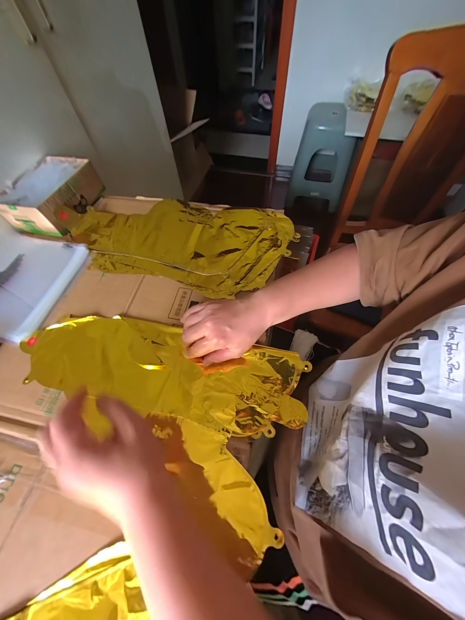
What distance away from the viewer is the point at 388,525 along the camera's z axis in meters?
0.163

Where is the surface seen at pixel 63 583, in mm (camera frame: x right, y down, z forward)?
(-175, 283, 233)

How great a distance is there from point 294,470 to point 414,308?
0.956 feet

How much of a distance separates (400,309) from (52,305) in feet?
1.801

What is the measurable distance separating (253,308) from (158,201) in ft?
1.335

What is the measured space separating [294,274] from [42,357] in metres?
0.412

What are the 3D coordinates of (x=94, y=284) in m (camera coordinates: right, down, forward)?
(-0.262, -0.048, 0.428)

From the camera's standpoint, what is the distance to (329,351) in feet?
1.750

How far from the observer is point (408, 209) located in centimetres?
89.3

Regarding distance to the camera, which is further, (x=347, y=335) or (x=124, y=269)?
(x=347, y=335)

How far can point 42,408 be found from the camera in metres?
0.321

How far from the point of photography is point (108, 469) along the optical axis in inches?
7.56

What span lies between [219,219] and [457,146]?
32.59 inches

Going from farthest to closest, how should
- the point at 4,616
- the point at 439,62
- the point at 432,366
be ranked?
the point at 439,62
the point at 4,616
the point at 432,366

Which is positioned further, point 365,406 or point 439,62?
point 439,62

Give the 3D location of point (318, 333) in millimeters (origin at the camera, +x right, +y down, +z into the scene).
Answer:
(281, 78, 733)

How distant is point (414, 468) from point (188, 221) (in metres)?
0.523

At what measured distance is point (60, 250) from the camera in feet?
1.540

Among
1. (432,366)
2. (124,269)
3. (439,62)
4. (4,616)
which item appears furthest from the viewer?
(439,62)

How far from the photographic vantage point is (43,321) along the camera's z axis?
391 mm

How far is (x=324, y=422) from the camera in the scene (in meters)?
0.332

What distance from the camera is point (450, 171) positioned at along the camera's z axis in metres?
0.753

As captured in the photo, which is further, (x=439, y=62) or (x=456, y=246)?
(x=439, y=62)
